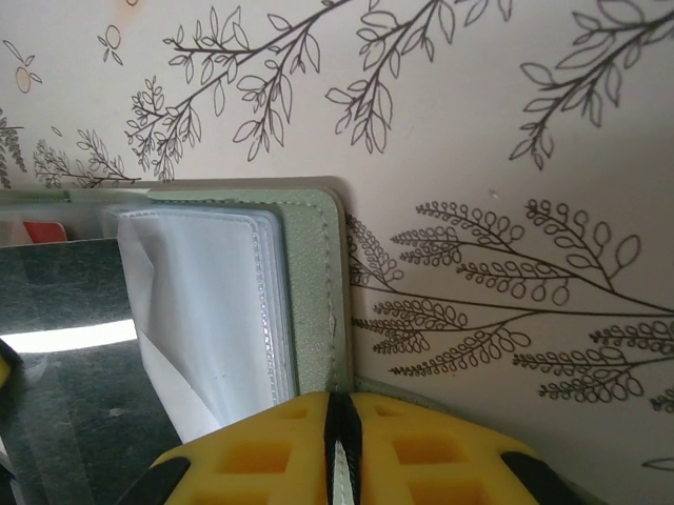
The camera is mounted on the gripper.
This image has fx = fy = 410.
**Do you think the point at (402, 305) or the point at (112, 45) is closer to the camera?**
The point at (402, 305)

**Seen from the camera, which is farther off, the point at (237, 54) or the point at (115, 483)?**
The point at (115, 483)

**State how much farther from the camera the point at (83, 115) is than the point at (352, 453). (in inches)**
1.2 inches

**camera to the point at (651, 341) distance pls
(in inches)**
2.4 inches

